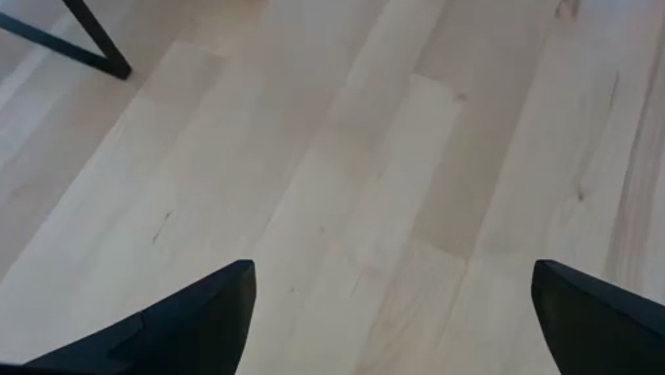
Which sits closer to the camera, the surface at (380, 316) or the surface at (555, 61), in this frame? Answer in a sentence.
The nearer one is the surface at (380, 316).
Which sits closer to the camera, the surface at (238, 8) or the surface at (339, 191), in this frame? Answer in a sentence.
The nearer one is the surface at (339, 191).
How far apart are the surface at (339, 191) and the surface at (555, 61) in real space, point to point? Tell me briefly.
approx 22.2 centimetres
Given 21 centimetres, is the surface at (620, 42) nearer the camera than that? Return a boolean.
false
Quick one: depth of the surface at (371, 138)? Answer in a sentence.
It's roughly 32.9 centimetres from the lens.
Depth estimate for the surface at (523, 62), please. Answer in a sentence.
It's 35.8 centimetres away.
How far is the surface at (238, 8) to the surface at (523, 62)? Tell me briefly.
Just about 24.6 centimetres.
